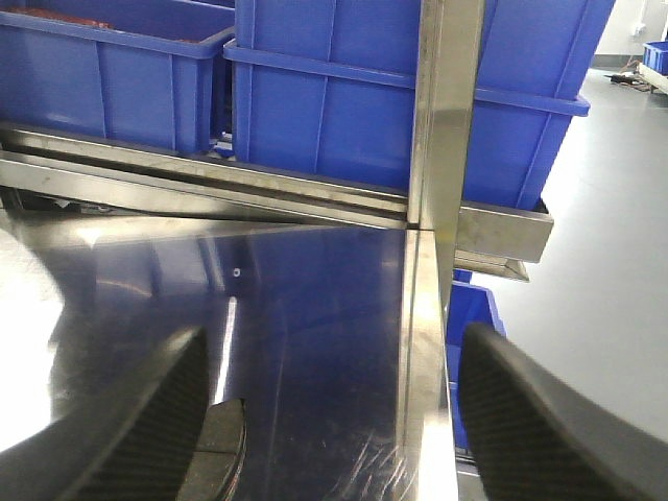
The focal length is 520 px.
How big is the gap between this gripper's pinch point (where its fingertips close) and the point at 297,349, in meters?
0.370

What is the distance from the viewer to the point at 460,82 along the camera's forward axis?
1.897 feet

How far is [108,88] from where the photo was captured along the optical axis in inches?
27.97

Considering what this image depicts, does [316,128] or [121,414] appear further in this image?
[316,128]

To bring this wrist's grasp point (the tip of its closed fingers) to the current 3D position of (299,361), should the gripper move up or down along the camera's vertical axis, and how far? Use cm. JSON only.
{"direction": "down", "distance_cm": 8.7}

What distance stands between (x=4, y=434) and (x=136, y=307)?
165mm

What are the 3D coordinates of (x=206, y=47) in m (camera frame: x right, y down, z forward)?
(-0.167, -0.240, 0.671)

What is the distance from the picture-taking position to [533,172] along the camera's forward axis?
2.369 ft

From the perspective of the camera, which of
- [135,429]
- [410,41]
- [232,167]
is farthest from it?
[232,167]

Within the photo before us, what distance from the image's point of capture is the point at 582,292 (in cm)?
200.3

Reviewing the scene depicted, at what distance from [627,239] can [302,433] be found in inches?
93.47

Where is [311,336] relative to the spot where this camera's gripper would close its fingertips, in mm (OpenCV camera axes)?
(-23, 70, 374)

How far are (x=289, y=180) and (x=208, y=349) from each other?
307 mm

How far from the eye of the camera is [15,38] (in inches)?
27.09

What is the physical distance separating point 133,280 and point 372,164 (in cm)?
35.9

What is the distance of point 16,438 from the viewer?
387 millimetres

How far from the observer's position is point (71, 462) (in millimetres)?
66

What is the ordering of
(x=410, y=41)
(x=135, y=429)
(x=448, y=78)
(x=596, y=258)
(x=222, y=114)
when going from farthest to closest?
1. (x=596, y=258)
2. (x=222, y=114)
3. (x=410, y=41)
4. (x=448, y=78)
5. (x=135, y=429)

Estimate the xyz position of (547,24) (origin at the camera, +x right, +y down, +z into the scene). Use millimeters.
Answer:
(256, -252, 629)

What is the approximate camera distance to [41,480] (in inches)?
2.43

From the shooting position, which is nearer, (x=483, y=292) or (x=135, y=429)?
(x=135, y=429)

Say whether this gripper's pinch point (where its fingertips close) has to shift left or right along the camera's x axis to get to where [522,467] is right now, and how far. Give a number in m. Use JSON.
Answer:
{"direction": "right", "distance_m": 0.030}

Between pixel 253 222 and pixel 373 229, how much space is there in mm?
162

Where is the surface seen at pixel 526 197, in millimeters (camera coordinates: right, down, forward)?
(273, -50, 739)

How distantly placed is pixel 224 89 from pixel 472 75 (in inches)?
14.74

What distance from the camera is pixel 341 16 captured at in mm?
654

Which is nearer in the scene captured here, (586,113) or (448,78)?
(448,78)
